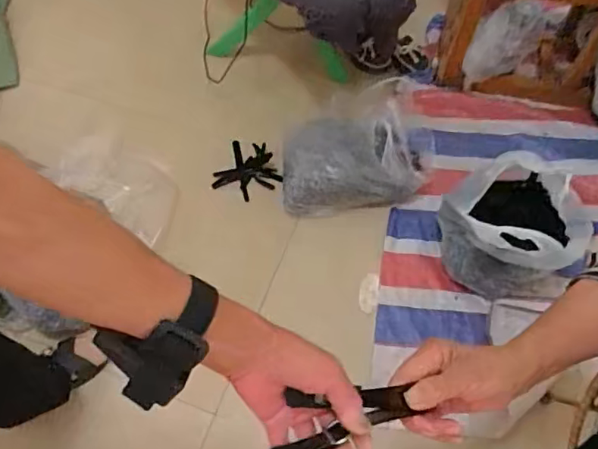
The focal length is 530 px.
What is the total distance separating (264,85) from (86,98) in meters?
0.57

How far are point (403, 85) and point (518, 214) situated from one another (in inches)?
17.75

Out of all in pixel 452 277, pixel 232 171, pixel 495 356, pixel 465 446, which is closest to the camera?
pixel 495 356

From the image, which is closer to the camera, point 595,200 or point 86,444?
point 86,444

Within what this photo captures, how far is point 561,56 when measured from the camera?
134.4 centimetres

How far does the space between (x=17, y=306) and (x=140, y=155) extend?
1.581 ft

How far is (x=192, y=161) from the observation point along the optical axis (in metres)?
1.25

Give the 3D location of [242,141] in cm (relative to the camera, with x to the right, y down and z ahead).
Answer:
(-13.3, -19.4, 123.3)

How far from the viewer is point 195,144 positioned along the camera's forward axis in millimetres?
1282

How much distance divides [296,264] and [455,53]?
0.62 metres

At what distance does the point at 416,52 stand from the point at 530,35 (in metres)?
0.27

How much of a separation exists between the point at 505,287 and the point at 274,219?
48.8 cm

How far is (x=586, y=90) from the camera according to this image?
4.311 feet

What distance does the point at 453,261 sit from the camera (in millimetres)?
1048

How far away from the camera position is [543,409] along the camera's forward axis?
37.23 inches

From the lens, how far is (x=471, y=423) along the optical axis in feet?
3.12

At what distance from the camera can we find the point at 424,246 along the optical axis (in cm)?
112.8

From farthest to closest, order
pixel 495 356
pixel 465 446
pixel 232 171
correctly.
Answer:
1. pixel 232 171
2. pixel 465 446
3. pixel 495 356

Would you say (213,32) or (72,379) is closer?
(72,379)

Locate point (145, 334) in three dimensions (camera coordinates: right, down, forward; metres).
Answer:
(-0.095, 0.068, 0.324)

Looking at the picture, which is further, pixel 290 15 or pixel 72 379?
pixel 290 15

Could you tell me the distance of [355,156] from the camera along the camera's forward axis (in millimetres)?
1102

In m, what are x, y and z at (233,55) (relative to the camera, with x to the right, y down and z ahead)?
(-0.174, -0.444, 1.389)
